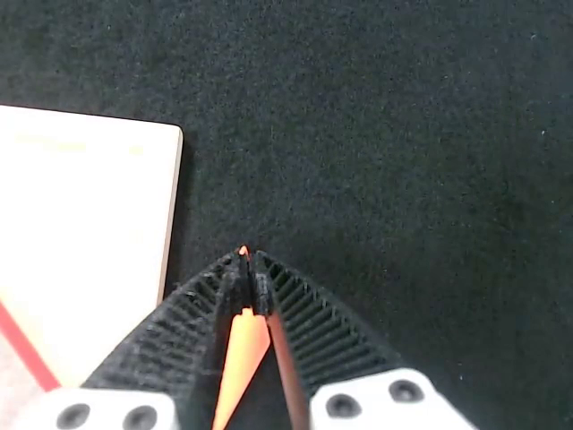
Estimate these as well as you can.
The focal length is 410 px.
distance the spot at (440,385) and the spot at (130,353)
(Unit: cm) Somewhere around 11.4 centimetres.
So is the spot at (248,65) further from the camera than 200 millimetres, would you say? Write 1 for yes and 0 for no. 0
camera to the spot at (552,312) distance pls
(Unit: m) Close to 0.159 metres.
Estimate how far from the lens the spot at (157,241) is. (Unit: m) Maybe 0.149 metres.
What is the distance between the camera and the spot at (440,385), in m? Approximately 0.150 metres.
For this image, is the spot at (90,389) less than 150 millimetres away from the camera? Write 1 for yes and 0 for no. 1
